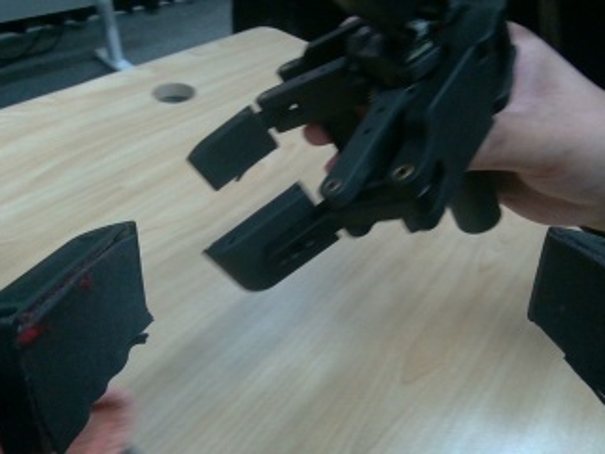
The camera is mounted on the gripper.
Which has the lower depth value, point (520, 366) or point (208, 216)?
[A] point (208, 216)
[B] point (520, 366)
=> [B] point (520, 366)
Which has the lower depth value, point (450, 184) or point (188, 413)?
[A] point (450, 184)
[B] point (188, 413)
=> [A] point (450, 184)
Which has the lower depth value, point (433, 163) or point (125, 19)?
[A] point (433, 163)
[B] point (125, 19)
=> [A] point (433, 163)
